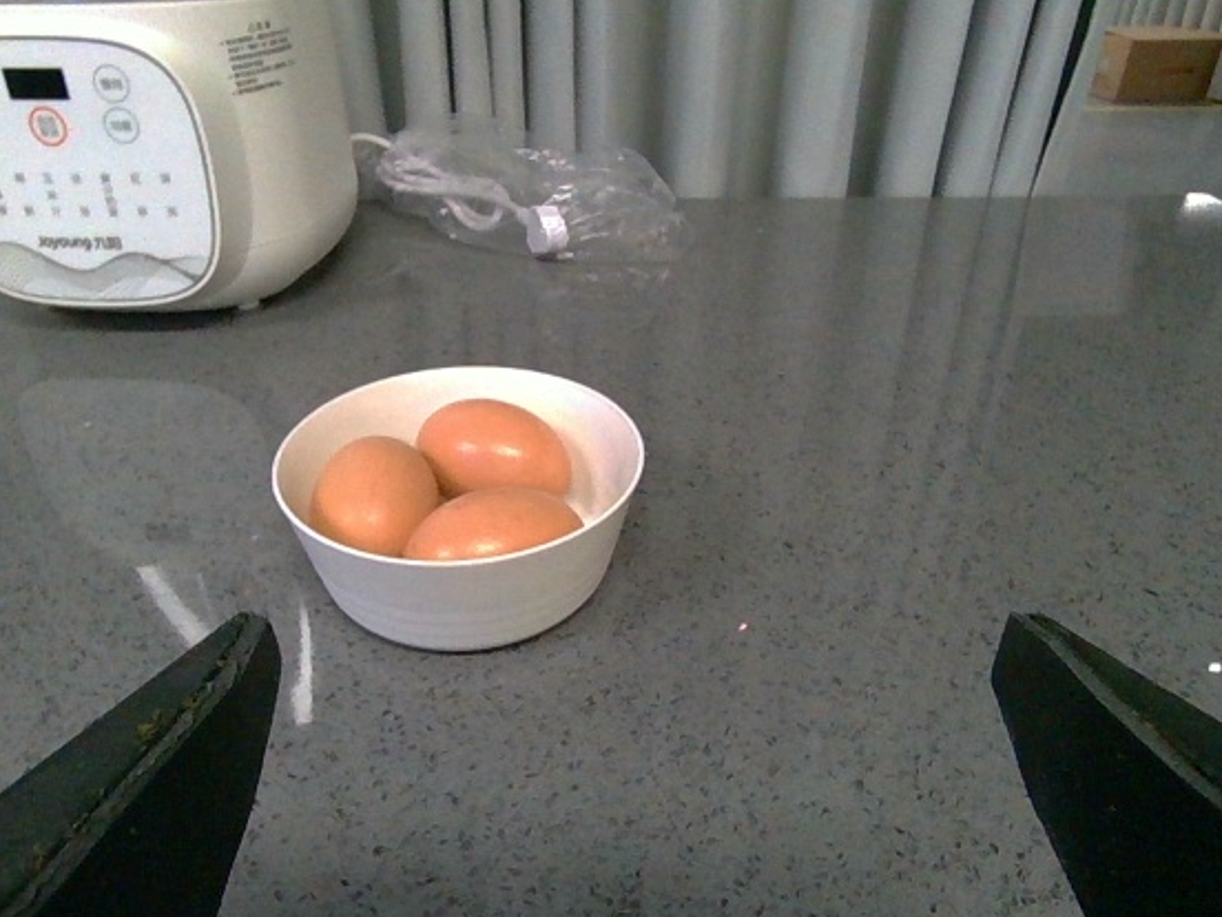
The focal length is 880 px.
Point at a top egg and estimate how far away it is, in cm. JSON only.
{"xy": [485, 441], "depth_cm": 30.1}
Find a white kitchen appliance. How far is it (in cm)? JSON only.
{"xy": [131, 131], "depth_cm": 41.5}
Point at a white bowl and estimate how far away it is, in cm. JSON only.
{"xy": [470, 605], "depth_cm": 24.8}
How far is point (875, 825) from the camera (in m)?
0.219
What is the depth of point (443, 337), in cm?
47.8
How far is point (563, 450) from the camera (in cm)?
31.3
